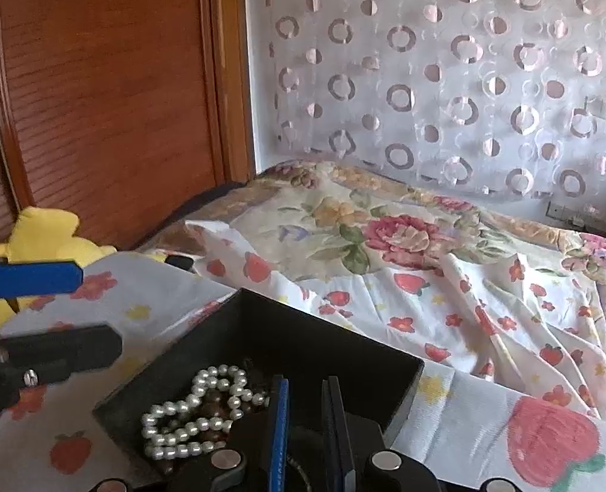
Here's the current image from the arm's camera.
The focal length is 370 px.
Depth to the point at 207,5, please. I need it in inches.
38.5
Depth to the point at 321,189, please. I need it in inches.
45.1
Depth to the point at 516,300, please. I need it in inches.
27.4
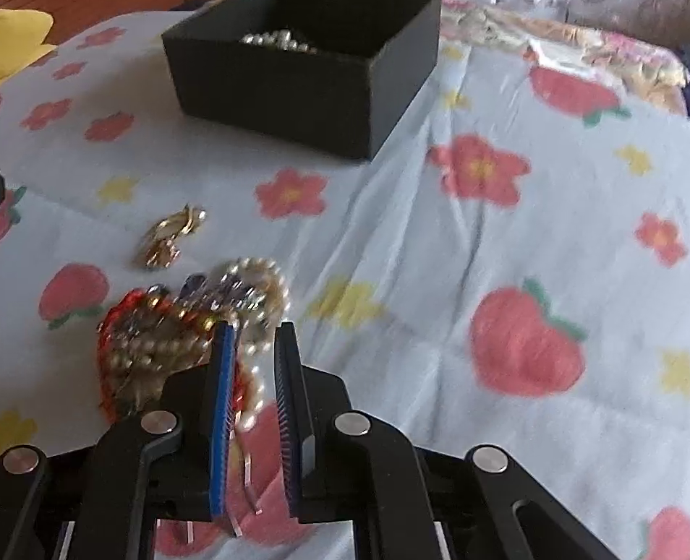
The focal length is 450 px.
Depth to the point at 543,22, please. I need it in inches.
40.3
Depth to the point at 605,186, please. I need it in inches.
8.3
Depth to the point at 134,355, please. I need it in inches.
5.1
